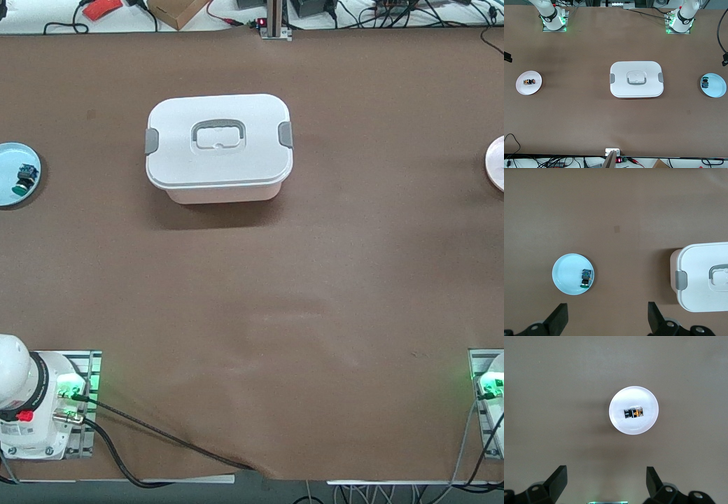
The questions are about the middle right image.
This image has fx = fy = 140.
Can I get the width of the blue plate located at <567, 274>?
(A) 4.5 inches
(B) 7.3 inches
B
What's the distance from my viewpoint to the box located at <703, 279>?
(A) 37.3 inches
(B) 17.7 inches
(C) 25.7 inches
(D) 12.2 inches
B
